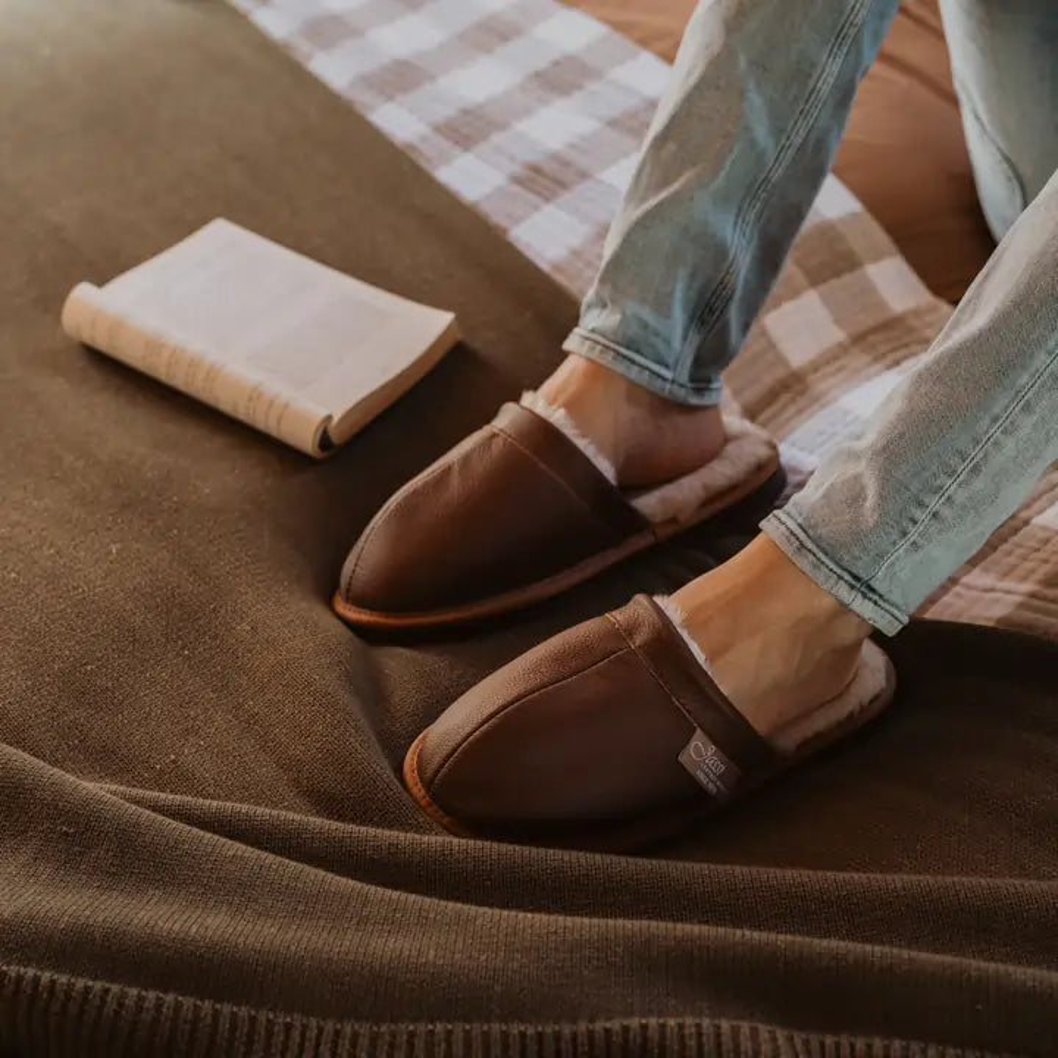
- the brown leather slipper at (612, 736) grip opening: 10.9 cm
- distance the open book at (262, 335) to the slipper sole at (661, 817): 41.1 cm
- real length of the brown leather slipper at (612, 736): 23.7 cm
